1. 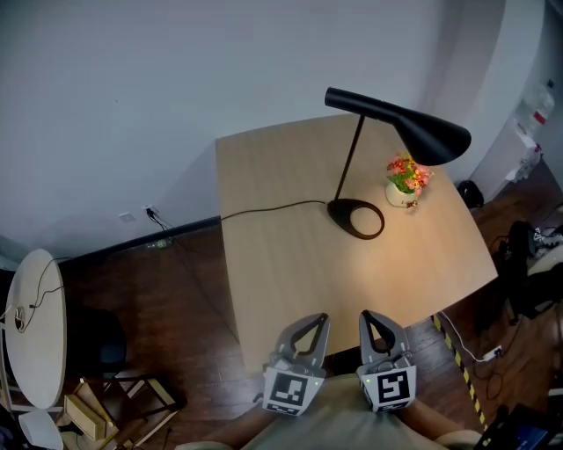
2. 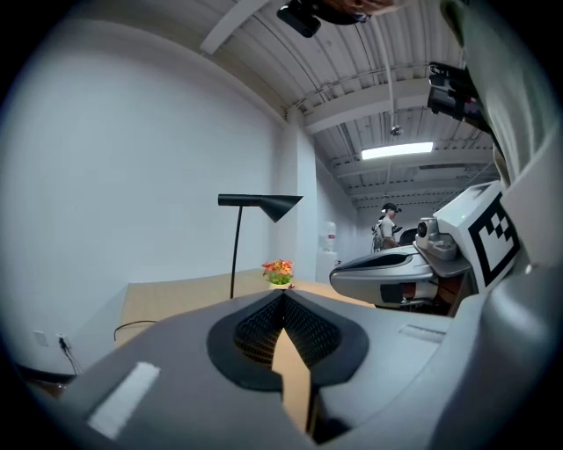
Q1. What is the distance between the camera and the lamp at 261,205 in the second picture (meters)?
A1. about 0.46 meters

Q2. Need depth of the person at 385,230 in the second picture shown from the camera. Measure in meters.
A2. about 1.79 meters

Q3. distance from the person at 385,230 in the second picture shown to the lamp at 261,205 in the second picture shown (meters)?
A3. about 2.18 meters

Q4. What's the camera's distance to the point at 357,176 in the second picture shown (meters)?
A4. about 3.79 meters

